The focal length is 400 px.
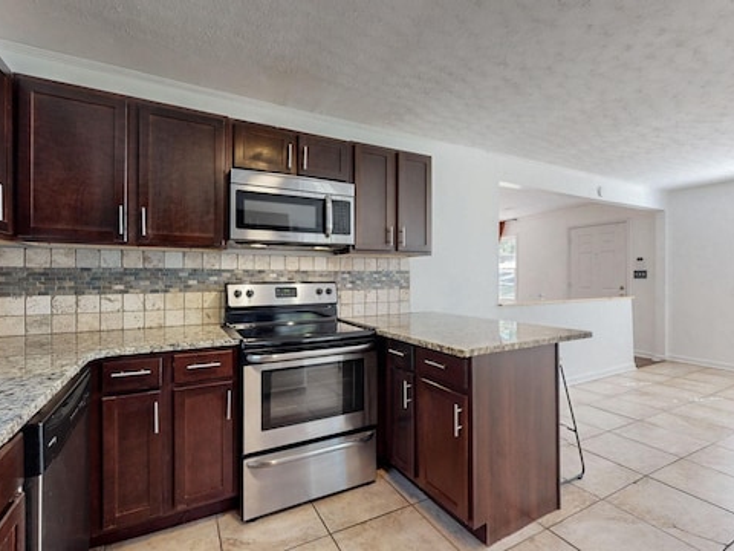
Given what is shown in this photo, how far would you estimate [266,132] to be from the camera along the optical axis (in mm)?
2330

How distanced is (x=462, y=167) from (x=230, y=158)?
2093 mm

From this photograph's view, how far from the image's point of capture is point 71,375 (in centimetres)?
139

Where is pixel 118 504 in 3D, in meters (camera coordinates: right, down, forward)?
(-1.11, 1.03, 1.78)

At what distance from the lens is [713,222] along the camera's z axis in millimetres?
4981

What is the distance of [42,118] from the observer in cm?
183

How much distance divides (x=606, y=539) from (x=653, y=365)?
14.1ft

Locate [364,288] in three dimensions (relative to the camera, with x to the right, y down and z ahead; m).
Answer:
(-0.01, 0.10, 3.01)

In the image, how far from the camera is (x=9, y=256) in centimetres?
203

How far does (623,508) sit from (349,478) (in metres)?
1.46

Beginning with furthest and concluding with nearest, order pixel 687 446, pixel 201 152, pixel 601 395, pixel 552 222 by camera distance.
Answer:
pixel 552 222
pixel 601 395
pixel 687 446
pixel 201 152

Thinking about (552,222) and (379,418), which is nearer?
(379,418)

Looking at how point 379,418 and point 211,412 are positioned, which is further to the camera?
point 379,418

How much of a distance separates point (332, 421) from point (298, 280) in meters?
0.99

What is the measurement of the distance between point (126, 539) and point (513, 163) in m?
3.99

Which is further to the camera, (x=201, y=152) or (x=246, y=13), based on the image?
(x=201, y=152)

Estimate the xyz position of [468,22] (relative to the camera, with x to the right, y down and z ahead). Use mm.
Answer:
(471, -1168, 1821)

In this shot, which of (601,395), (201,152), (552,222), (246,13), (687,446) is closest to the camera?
(246,13)

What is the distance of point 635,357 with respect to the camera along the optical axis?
5.65 m

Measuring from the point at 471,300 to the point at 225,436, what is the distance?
2.36 meters

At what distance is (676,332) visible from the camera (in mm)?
5381

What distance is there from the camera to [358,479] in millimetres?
2270

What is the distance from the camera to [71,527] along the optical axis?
1.42 meters
